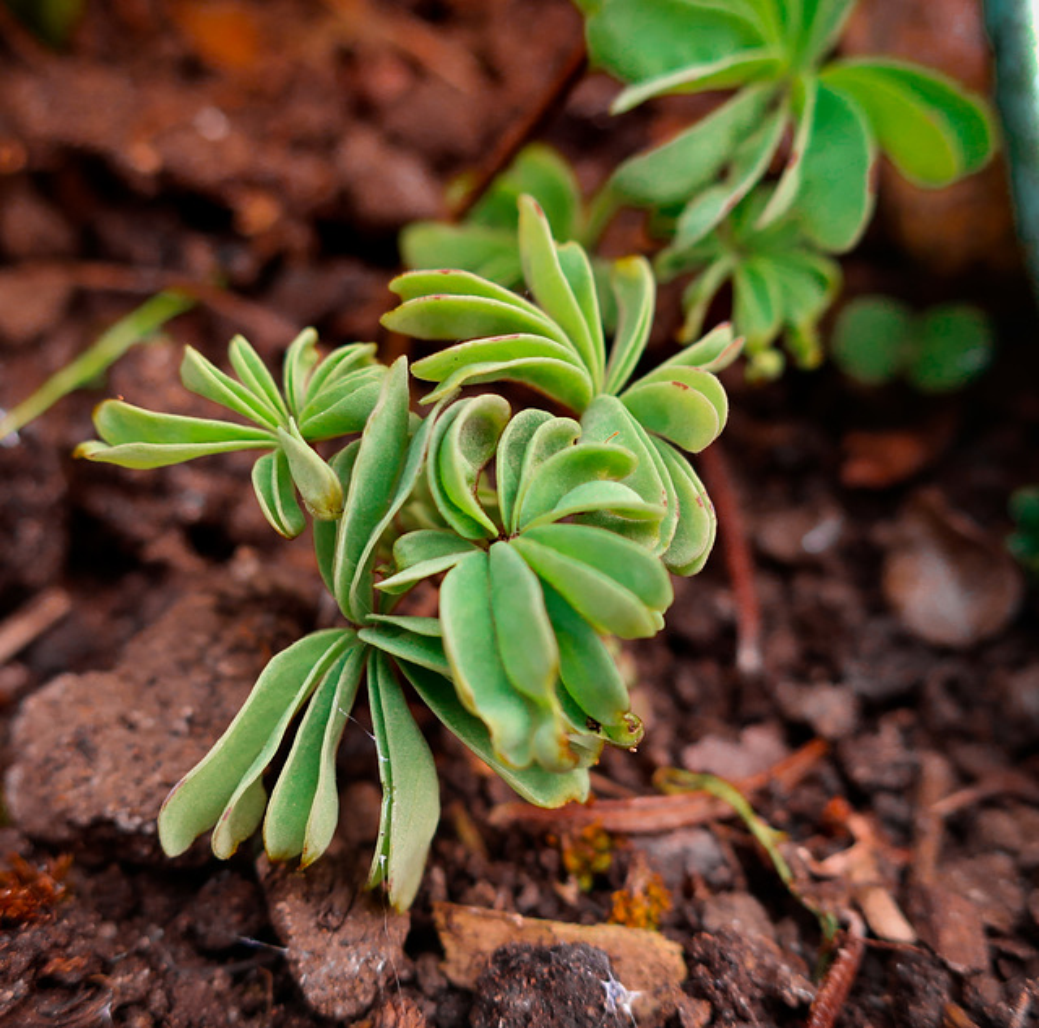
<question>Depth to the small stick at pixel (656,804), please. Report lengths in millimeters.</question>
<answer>It's roughly 104 millimetres from the lens.</answer>
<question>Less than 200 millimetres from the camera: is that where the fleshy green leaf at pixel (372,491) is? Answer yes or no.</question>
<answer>yes</answer>
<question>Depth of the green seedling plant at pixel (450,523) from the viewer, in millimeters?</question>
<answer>The green seedling plant at pixel (450,523) sits about 80 millimetres away.</answer>
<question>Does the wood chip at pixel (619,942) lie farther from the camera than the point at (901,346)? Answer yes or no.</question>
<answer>no</answer>
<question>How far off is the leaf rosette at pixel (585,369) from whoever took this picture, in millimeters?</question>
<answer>Looks like 88 millimetres.</answer>
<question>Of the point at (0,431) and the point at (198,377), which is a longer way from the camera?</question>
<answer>The point at (0,431) is the more distant one.</answer>
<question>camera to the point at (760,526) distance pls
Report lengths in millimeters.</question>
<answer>Depth: 133 millimetres.</answer>
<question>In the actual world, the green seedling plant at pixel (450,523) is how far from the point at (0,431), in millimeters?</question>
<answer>Somewhere around 64 millimetres.</answer>
